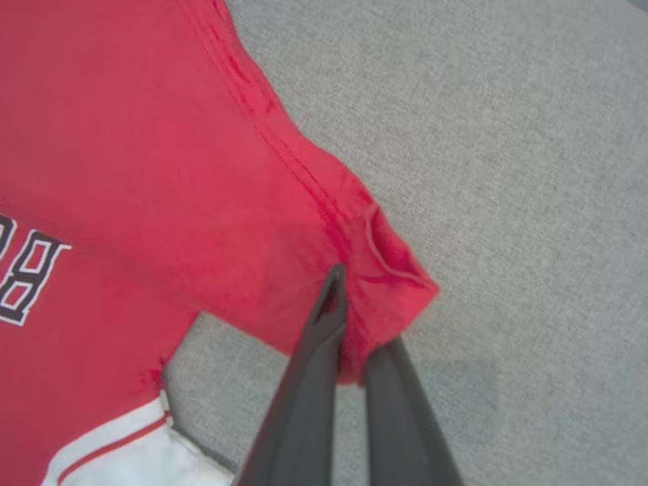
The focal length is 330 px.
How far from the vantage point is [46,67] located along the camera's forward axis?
176mm

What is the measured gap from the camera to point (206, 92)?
0.571 ft

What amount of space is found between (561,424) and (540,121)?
0.169 metres

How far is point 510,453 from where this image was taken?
0.568 ft

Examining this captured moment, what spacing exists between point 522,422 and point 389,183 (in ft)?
0.486

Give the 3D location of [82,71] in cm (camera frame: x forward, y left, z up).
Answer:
(17.5, 12.8, 9.1)

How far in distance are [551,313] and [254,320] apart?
0.159 meters

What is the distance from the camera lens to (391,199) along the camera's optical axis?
178 mm

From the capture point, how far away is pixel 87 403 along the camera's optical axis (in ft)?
0.567

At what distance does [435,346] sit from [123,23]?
24.2 centimetres

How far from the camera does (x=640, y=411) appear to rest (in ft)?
0.568

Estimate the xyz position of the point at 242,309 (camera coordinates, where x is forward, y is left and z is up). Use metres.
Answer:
(0.168, 0.041, -0.034)

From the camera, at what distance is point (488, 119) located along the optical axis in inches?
7.13

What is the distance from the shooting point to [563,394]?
17.3 cm

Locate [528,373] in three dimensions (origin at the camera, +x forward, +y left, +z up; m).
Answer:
(0.174, -0.111, -0.071)

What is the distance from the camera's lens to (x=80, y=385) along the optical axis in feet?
0.570

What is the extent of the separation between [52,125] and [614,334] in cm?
32.3

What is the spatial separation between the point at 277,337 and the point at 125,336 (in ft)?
0.265
